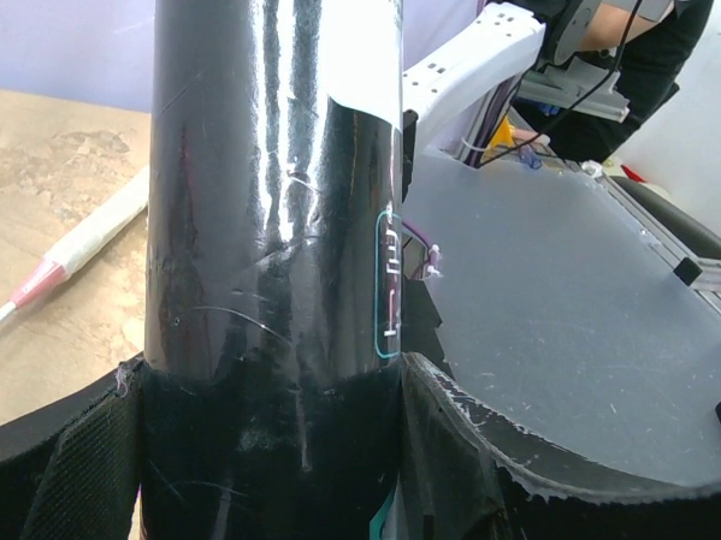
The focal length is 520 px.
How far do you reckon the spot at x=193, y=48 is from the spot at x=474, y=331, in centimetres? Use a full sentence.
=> As the crow flies, the spot at x=193, y=48 to the spot at x=474, y=331 is 41.6 centimetres.
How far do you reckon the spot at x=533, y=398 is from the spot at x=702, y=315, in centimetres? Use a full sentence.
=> As the crow flies, the spot at x=533, y=398 to the spot at x=702, y=315 is 33.2 centimetres.
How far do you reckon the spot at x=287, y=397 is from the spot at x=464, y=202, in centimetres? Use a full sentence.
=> As the crow flies, the spot at x=287, y=397 to the spot at x=464, y=202 is 62.1 centimetres.
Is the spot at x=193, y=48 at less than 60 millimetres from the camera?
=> No
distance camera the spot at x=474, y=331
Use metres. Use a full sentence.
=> Along the camera's viewing axis, the spot at x=474, y=331 is 0.487 metres out.
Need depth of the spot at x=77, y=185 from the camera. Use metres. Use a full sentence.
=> The range from the camera to the spot at x=77, y=185 is 0.488 metres.
